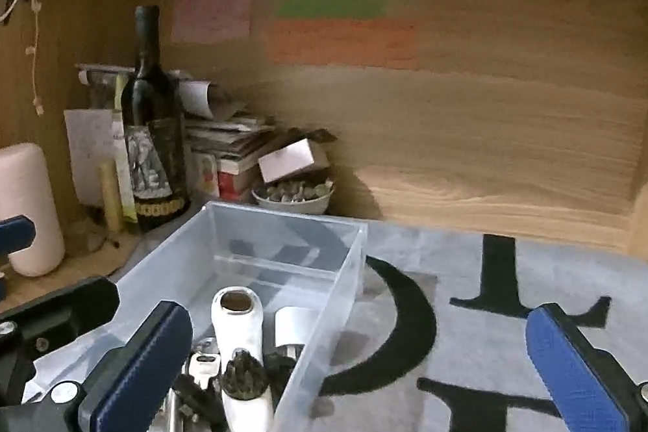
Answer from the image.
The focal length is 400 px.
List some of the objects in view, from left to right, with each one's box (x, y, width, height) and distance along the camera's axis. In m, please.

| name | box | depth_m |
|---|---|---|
| dark wine bottle | [121, 6, 67, 225] | 0.395 |
| white bowl | [253, 190, 81, 24] | 0.500 |
| small white box | [258, 138, 71, 45] | 0.489 |
| orange paper strip | [268, 19, 151, 51] | 0.486 |

